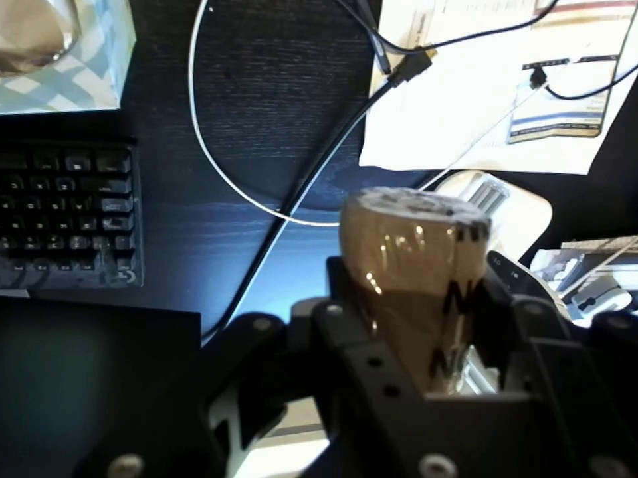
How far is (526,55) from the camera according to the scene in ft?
1.51

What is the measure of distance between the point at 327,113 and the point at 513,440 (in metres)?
0.41

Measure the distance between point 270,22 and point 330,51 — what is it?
2.25 inches

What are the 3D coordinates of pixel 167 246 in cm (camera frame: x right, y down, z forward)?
(-16.1, 0.8, 51.6)

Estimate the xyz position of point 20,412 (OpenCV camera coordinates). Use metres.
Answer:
(-0.213, 0.124, 0.348)

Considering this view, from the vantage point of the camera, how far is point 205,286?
563mm

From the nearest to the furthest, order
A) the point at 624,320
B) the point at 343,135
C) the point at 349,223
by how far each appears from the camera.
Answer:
the point at 624,320 → the point at 349,223 → the point at 343,135

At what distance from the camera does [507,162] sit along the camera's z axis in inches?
21.12

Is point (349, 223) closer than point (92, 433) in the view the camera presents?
Yes

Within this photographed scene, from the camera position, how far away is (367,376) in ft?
0.30

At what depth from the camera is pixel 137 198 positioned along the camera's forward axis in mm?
444

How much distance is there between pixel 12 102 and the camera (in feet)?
0.89

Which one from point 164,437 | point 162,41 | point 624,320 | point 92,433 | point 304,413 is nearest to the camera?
point 164,437

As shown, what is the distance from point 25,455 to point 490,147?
0.49 metres

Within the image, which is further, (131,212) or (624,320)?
(131,212)

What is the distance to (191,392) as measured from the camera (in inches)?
3.73

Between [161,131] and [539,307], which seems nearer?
[539,307]

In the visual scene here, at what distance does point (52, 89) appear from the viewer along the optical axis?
271mm

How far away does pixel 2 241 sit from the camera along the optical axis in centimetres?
42.4

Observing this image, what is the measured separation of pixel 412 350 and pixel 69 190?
36.6cm

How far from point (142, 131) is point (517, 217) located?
424mm

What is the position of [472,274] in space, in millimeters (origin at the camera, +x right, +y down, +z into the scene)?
(47, 11, 149)

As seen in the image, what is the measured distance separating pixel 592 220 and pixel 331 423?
2.085ft
